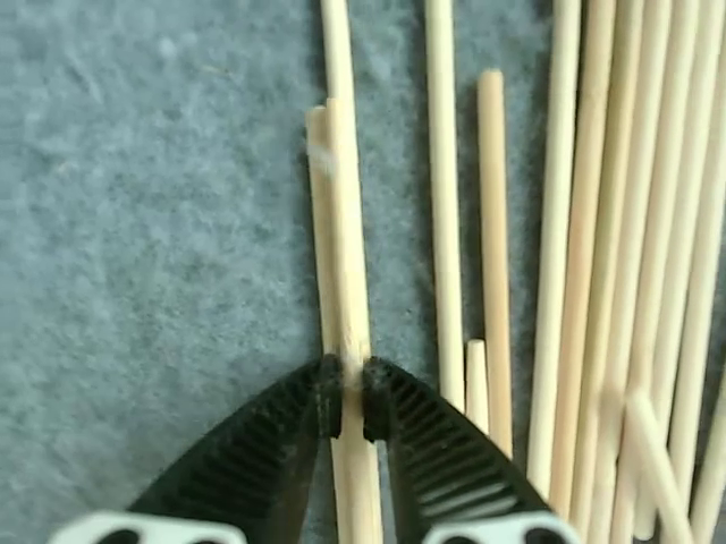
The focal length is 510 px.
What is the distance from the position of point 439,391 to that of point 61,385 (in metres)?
0.090

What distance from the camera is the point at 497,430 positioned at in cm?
12.7

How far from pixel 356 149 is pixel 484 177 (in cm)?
3.0

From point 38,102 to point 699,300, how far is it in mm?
157

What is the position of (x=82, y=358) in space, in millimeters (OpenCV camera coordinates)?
(-69, 20, 121)

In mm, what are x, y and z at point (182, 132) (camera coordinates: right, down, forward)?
(-43, -31, 113)

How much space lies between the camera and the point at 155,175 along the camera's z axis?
0.115 m

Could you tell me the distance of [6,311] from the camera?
0.118 m

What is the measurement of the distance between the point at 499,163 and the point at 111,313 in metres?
0.095

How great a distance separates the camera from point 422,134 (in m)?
0.116

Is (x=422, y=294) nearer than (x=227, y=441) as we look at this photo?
No

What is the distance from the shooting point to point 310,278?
0.121m

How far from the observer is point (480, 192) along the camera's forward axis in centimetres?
11.9

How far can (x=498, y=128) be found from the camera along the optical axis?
4.46 inches

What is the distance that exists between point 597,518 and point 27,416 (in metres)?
0.143

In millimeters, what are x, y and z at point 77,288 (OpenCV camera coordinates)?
(-69, 4, 118)

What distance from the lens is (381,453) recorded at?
131 mm

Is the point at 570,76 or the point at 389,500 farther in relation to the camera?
the point at 389,500

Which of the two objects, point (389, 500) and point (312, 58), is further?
point (389, 500)

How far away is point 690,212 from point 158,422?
135 millimetres

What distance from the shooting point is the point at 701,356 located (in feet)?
0.410
